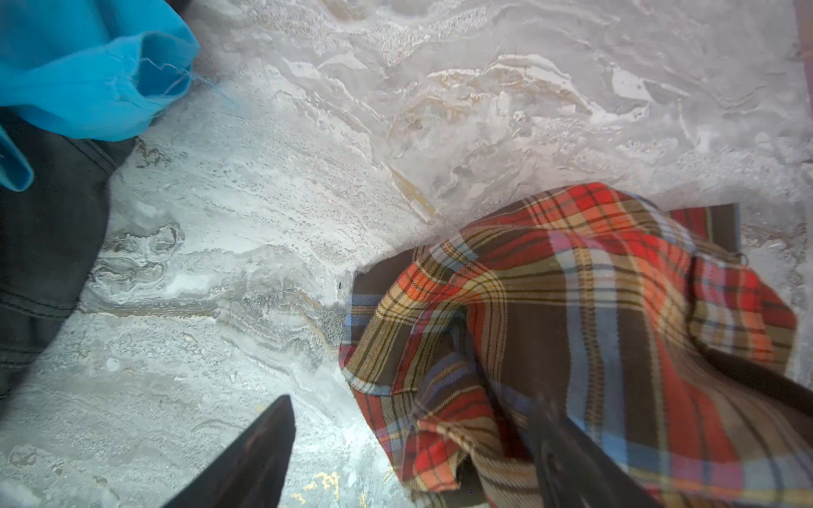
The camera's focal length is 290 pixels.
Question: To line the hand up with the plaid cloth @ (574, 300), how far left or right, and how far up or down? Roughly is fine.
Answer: right 0.07 meters, up 0.02 meters

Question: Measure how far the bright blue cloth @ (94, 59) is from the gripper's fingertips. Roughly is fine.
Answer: 0.21 meters

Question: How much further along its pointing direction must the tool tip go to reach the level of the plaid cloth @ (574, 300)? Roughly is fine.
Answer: 0.03 meters

